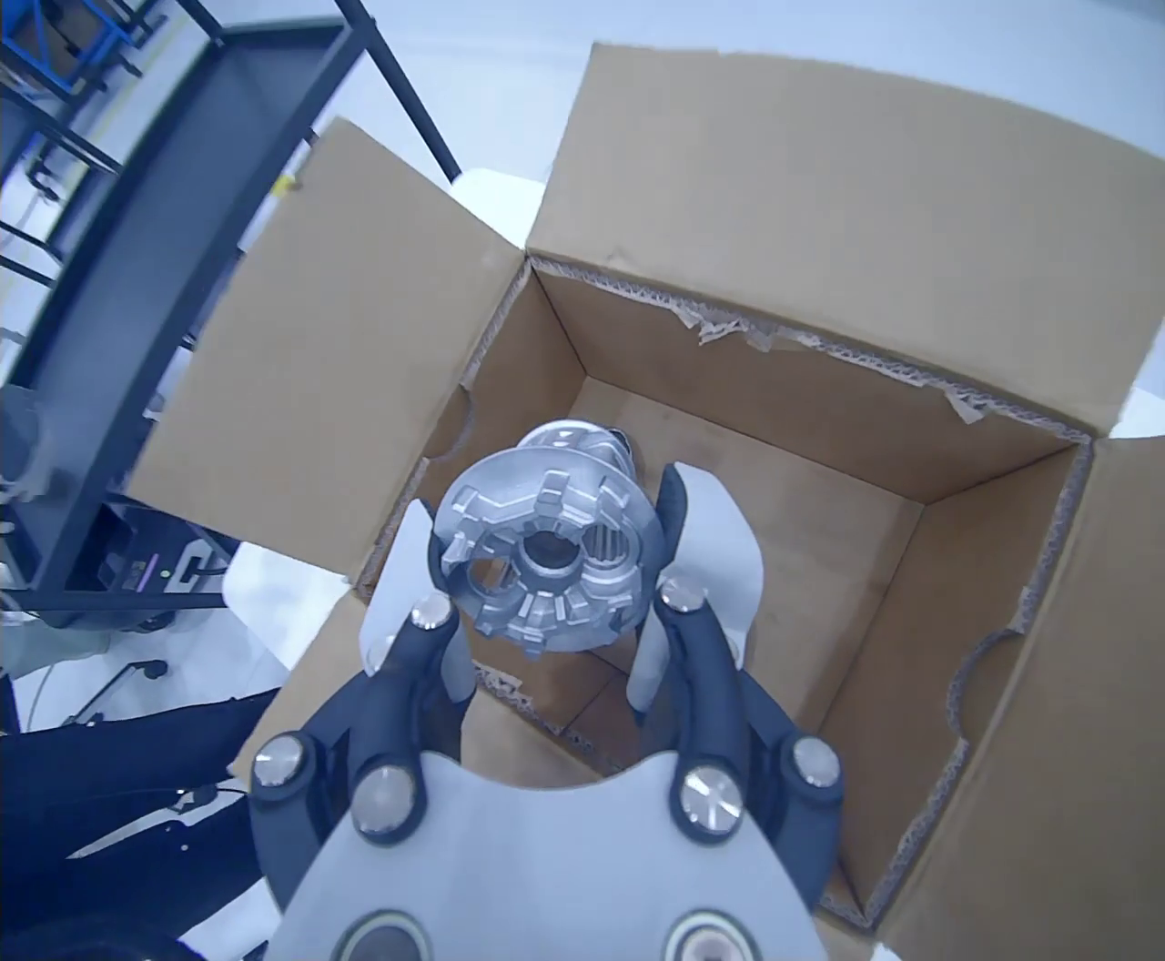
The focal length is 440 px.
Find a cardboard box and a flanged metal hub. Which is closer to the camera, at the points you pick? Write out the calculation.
Cardboard box: pixel (820, 227), depth: about 20.3 cm
Flanged metal hub: pixel (508, 520), depth: about 10.4 cm
Compare the depths: 10.4 < 20.3
Closer: flanged metal hub
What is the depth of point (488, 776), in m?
0.200
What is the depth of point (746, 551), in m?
0.095
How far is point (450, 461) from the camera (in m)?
0.290
